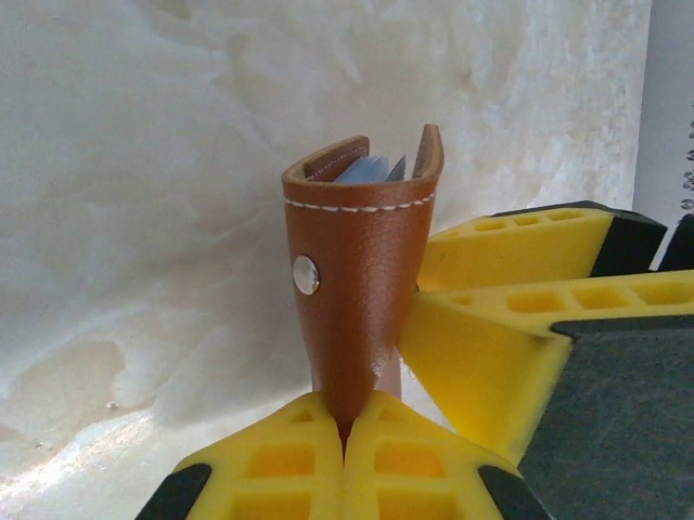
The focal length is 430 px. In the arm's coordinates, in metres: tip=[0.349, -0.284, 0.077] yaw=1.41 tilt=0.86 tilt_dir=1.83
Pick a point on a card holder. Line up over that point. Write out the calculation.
Card holder: at (352, 293)
Where the gripper would land: (205, 353)
Offset right in the image ~ -0.012 m (measured parallel to the ground, though from here the point appears right of the landing spot)
Offset up in the image ~ 0.032 m
Image right, in the arm's axes = (cos(yaw), sin(yaw)) = (cos(1.41), sin(1.41)) = (0.160, 0.987)
Image up, in the arm's axes = (-sin(yaw), cos(yaw)) = (-0.987, 0.160)
Move = offset right * image right + offset up * image up = -0.012 * (0.160, 0.987) + 0.032 * (-0.987, 0.160) = (-0.034, -0.007) m
Goal = tip + move = (0.349, -0.284) + (-0.034, -0.007) = (0.315, -0.291) m
Length of the move = sqrt((-0.034)**2 + (-0.007)**2) = 0.035 m
Lined up to begin with (within 0.02 m)? 0.035 >= 0.02, so no
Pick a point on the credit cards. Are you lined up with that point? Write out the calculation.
Credit cards: at (369, 168)
Where the gripper would land: (205, 353)
Offset right in the image ~ 0.028 m
Offset up in the image ~ 0.057 m
Image right, in the arm's axes = (cos(yaw), sin(yaw)) = (cos(1.41), sin(1.41)) = (0.160, 0.987)
Image up, in the arm's axes = (-sin(yaw), cos(yaw)) = (-0.987, 0.160)
Move = offset right * image right + offset up * image up = 0.028 * (0.160, 0.987) + 0.057 * (-0.987, 0.160) = (-0.052, 0.037) m
Goal = tip + move = (0.349, -0.284) + (-0.052, 0.037) = (0.297, -0.247) m
Length of the move = sqrt((-0.052)**2 + 0.037**2) = 0.064 m
Lined up (within 0.02 m)? 0.064 >= 0.02, so no
